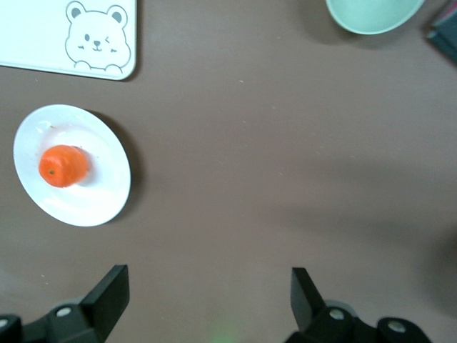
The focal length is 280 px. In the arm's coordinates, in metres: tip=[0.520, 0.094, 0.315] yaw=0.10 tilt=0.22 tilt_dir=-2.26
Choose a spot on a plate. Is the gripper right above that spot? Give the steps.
Plate: pixel (96, 204)
Where the gripper would land: (251, 157)
Error right in the picture ≈ -0.294 m
Error up in the picture ≈ -0.094 m
Picture right, in the arm's axes = (cos(yaw), sin(yaw)) = (cos(0.10), sin(0.10)) = (0.995, 0.100)
Picture up, in the arm's axes = (-sin(yaw), cos(yaw)) = (-0.100, 0.995)
Move = error right × picture right + error up × picture up = -0.294 × (0.995, 0.100) + (-0.094) × (-0.100, 0.995) = (-0.283, -0.123) m
Goal = tip + move = (0.520, 0.094) + (-0.283, -0.123) = (0.237, -0.029) m
Distance to move = √((-0.283)² + (-0.123)²) = 0.309 m
Lined up (within 0.02 m)? 0.309 ≥ 0.02, so no
